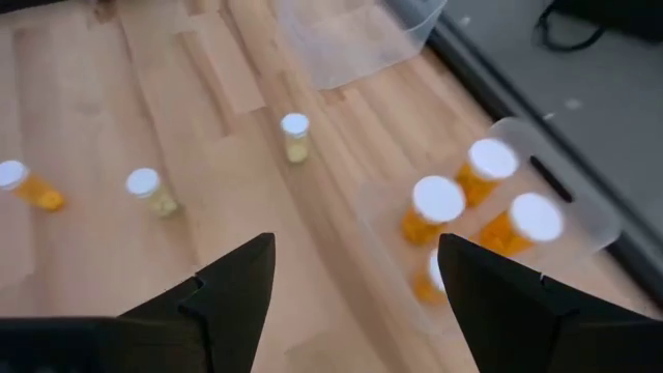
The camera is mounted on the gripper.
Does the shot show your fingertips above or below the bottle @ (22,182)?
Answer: below
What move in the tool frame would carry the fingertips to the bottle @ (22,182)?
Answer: 0.285 m to the left, then 0.043 m down, then 0.184 m forward
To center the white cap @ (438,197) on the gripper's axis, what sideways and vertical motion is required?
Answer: 0.083 m to the right, then 0.052 m down
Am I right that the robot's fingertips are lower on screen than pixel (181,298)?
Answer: no
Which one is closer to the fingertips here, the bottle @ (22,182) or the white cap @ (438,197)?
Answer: the white cap
